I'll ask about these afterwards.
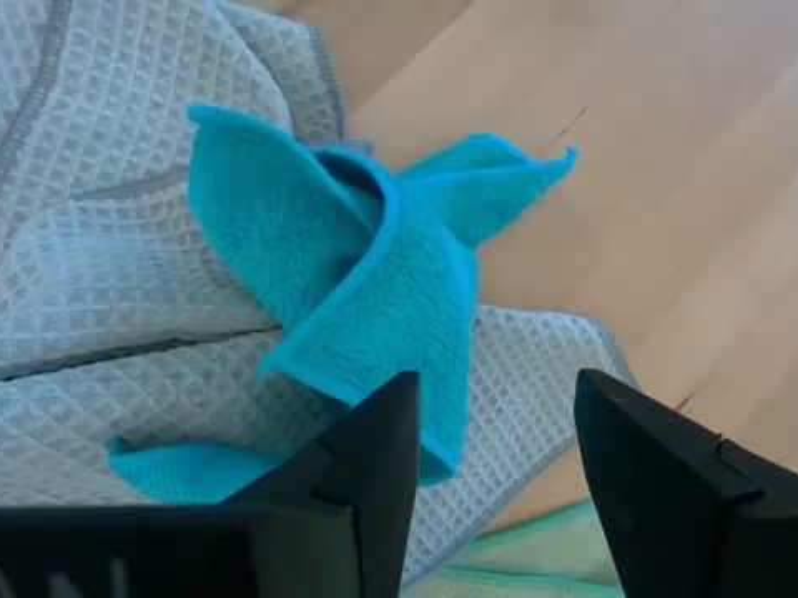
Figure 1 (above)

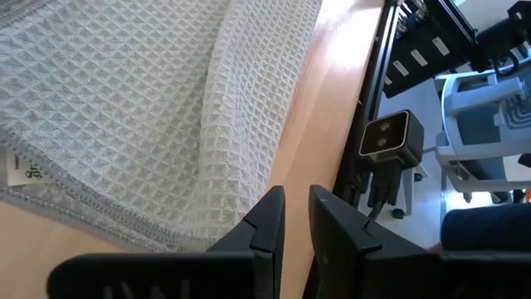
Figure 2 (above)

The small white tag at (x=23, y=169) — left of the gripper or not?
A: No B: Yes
B
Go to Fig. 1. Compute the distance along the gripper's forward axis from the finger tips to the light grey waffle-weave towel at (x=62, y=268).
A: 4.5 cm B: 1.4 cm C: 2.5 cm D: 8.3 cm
D
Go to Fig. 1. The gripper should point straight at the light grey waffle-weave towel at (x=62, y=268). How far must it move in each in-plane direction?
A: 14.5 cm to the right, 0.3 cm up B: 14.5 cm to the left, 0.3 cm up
B
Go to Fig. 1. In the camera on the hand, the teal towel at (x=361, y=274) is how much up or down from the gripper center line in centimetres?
1.0 cm up
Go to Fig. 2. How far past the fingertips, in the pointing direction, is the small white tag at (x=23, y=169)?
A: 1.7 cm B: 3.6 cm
A
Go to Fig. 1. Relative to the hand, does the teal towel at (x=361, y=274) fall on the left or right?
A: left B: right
A
